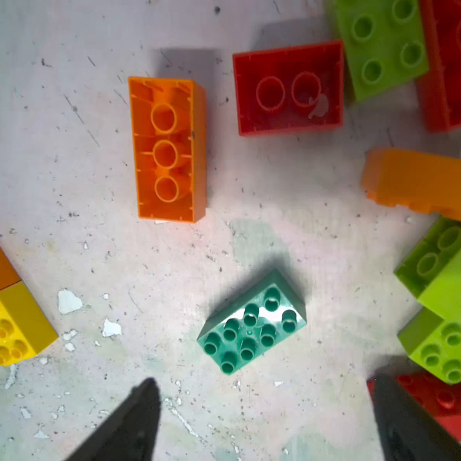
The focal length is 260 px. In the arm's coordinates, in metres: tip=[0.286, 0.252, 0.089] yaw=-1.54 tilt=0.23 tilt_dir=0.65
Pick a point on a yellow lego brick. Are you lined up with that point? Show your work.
Yellow lego brick: pixel (8, 319)
Spot straight below the gripper: (274, 304)
Offset right in the image ≈ -0.187 m
Offset up in the image ≈ -0.027 m
Image right, in the arm's axes = (cos(yaw), sin(yaw)) = (cos(-1.54), sin(-1.54)) = (0.031, -1.000)
Image up, in the arm's axes = (-sin(yaw), cos(yaw)) = (1.000, 0.031)
Move = offset right × image right + offset up × image up = -0.187 × (0.031, -1.000) + (-0.027) × (1.000, 0.031) = (-0.033, 0.186) m
Goal = tip + move = (0.286, 0.252) + (-0.033, 0.186) = (0.253, 0.438) m
Length of the move = √((-0.033)² + 0.186²) = 0.189 m
Lined up (within 0.02 m)? 0.189 ≥ 0.02, so no
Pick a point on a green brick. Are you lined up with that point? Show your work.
Green brick: pixel (264, 315)
Spot straight below the gripper: (274, 304)
Offset right in the image ≈ -0.005 m
Offset up in the image ≈ -0.008 m
Image right, in the arm's axes = (cos(yaw), sin(yaw)) = (cos(-1.54), sin(-1.54)) = (0.031, -1.000)
Image up, in the arm's axes = (-sin(yaw), cos(yaw)) = (1.000, 0.031)
Move = offset right × image right + offset up × image up = -0.005 × (0.031, -1.000) + (-0.008) × (1.000, 0.031) = (-0.008, 0.005) m
Goal = tip + move = (0.286, 0.252) + (-0.008, 0.005) = (0.278, 0.257) m
Length of the move = √((-0.008)² + 0.005²) = 0.009 m
Lined up (within 0.02 m)? 0.009 < 0.02, so yes
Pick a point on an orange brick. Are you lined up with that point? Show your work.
Orange brick: pixel (428, 183)
Spot straight below the gripper: (274, 304)
Offset right in the image ≈ 0.068 m
Offset up in the image ≈ 0.066 m
Image right, in the arm's axes = (cos(yaw), sin(yaw)) = (cos(-1.54), sin(-1.54)) = (0.031, -1.000)
Image up, in the arm's axes = (-sin(yaw), cos(yaw)) = (1.000, 0.031)
Move = offset right × image right + offset up × image up = 0.068 × (0.031, -1.000) + 0.066 × (1.000, 0.031) = (0.068, -0.066) m
Goal = tip + move = (0.286, 0.252) + (0.068, -0.066) = (0.354, 0.186) m
Length of the move = √(0.068² + (-0.066)²) = 0.095 m
Lined up (within 0.02 m)? 0.095 ≥ 0.02, so no
